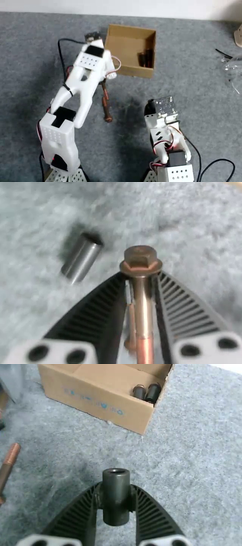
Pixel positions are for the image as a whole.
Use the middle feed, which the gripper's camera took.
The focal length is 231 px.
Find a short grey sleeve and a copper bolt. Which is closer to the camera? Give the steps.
Short grey sleeve: at (82, 257), depth: about 15.7 cm
Copper bolt: at (141, 271), depth: about 11.8 cm
Comparison: 11.8 < 15.7
Closer: copper bolt
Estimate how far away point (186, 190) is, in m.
0.159
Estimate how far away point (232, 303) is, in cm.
19.0
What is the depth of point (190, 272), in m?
0.179
